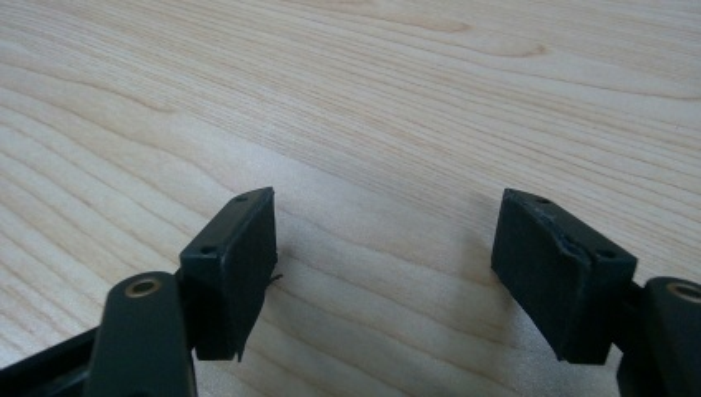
Between point <296, 197> and point <463, 80>, the one more in the foreground is point <296, 197>.
Between point <571, 210> and point <281, 108>, the one more in the foreground is point <571, 210>.
Between point <557, 250> and point <314, 371>, the one more in the foreground is point <557, 250>.
The camera is separated from point <32, 184> by 5 inches.
The estimated distance from point <314, 371> to point <281, 108> is 4 inches.
Taking depth into account, point <571, 210> and point <32, 184> are 7 inches apart.
